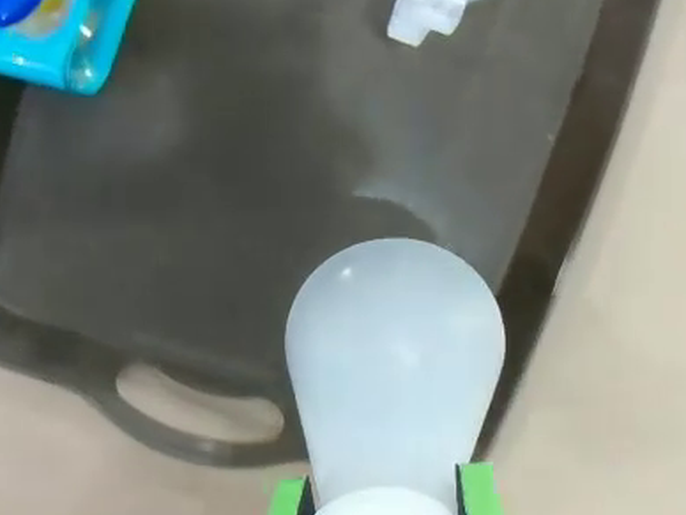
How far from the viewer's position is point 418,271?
223 mm

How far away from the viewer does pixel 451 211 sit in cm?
30.7

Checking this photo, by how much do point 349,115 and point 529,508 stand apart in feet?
0.81

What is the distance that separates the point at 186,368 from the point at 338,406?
0.517 feet

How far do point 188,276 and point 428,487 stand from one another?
193 mm

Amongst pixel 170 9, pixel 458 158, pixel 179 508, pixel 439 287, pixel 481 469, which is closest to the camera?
pixel 481 469

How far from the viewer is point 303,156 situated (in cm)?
29.6

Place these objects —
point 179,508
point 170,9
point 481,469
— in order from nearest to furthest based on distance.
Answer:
point 481,469, point 170,9, point 179,508

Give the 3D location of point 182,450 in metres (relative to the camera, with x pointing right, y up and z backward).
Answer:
(-0.074, -0.088, -0.282)

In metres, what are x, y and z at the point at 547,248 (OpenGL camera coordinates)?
(0.098, 0.006, -0.299)

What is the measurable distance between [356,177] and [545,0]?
13.0cm

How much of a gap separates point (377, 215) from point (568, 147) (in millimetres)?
100

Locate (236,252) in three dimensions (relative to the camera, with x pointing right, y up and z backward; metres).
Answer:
(-0.050, 0.003, -0.302)

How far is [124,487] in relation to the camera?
1.064 ft

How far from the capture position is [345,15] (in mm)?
284

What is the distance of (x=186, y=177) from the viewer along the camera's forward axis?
0.960 ft

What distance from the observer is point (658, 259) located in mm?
328

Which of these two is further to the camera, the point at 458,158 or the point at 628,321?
the point at 628,321

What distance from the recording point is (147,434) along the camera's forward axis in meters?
0.28

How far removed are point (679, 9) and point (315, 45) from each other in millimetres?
200

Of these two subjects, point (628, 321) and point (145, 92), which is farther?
point (628, 321)

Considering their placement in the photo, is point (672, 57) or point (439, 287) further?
point (672, 57)

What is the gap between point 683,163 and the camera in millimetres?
319
